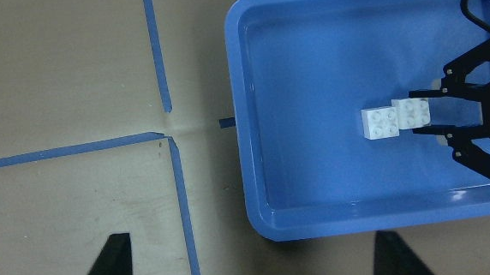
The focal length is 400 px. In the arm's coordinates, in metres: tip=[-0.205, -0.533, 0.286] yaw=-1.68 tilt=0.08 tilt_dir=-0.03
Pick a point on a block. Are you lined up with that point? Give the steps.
Block: pixel (380, 124)
Going straight down, the gripper lands at: (237, 142)
Gap right in the picture ≈ 0.156 m
Gap up in the picture ≈ 0.017 m
Picture right, in the arm's axes = (cos(yaw), sin(yaw)) = (cos(-1.68), sin(-1.68)) = (-0.109, -0.994)
Picture up, in the arm's axes = (-sin(yaw), cos(yaw)) = (0.994, -0.109)
Move = gap right × picture right + gap up × picture up = 0.156 × (-0.109, -0.994) + 0.017 × (0.994, -0.109) = (0.000, -0.157) m
Goal = tip + move = (-0.205, -0.533) + (0.000, -0.157) = (-0.205, -0.690) m
Distance to move = √(0.000² + (-0.157)²) = 0.157 m
Lined up (within 0.02 m)? 0.157 ≥ 0.02, so no
